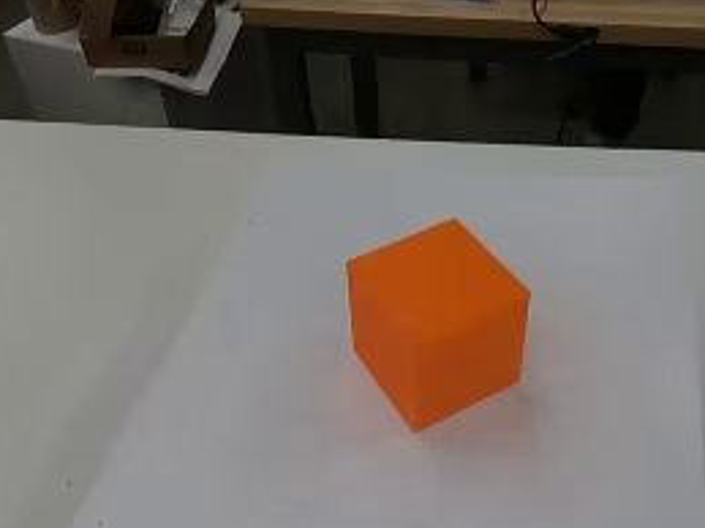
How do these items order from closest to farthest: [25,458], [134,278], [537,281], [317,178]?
1. [537,281]
2. [317,178]
3. [25,458]
4. [134,278]

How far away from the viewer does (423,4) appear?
1.25m

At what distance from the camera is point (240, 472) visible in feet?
0.99

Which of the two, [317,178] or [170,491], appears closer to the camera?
[170,491]

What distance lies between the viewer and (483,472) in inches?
11.58

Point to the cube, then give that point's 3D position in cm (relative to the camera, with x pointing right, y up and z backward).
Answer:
[436, 319], at (2.9, -1.9, -28.6)

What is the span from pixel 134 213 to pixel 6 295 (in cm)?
12.2

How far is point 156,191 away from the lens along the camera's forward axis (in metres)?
0.73

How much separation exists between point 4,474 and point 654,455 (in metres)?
0.40

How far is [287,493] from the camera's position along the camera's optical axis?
294mm

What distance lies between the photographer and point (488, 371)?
308mm

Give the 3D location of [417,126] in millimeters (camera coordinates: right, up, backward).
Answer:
(194, 408, -2449)

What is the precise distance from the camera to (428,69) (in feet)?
8.81

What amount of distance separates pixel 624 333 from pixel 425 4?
39.70 inches

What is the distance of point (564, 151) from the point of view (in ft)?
2.38

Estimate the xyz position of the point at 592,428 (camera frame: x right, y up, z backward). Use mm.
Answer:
(89, -61, -303)

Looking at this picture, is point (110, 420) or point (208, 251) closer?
point (110, 420)

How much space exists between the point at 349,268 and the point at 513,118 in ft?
7.32
